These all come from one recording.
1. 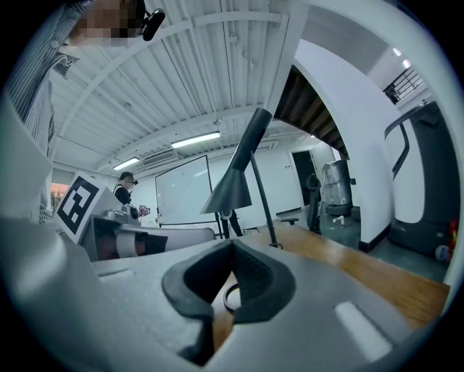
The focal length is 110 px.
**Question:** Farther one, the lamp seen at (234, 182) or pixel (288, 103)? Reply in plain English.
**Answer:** Looks like pixel (288, 103).

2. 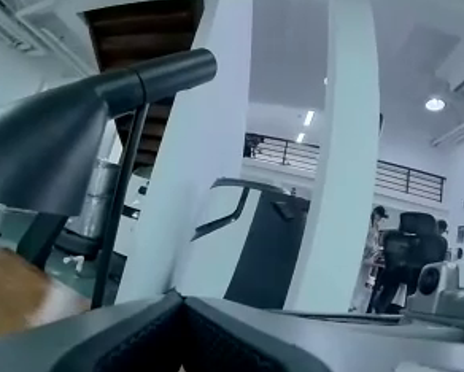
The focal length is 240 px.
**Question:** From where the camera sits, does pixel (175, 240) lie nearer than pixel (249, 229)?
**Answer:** no

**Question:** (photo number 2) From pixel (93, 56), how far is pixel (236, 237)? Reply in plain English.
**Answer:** Approximately 2.99 meters.

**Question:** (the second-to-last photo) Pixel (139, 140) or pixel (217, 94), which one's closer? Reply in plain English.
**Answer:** Pixel (217, 94) is closer.

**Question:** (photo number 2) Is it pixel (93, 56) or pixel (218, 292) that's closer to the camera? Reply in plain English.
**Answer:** Should be pixel (218, 292).

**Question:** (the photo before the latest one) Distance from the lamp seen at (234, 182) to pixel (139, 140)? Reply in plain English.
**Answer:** It's about 3.20 meters.

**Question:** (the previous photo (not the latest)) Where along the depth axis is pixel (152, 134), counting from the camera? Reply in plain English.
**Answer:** Depth: 2.12 meters.

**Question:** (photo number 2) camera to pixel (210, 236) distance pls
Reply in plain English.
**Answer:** Looks like 1.48 meters.

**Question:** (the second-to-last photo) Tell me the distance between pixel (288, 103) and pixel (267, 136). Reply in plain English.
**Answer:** 1.19 meters

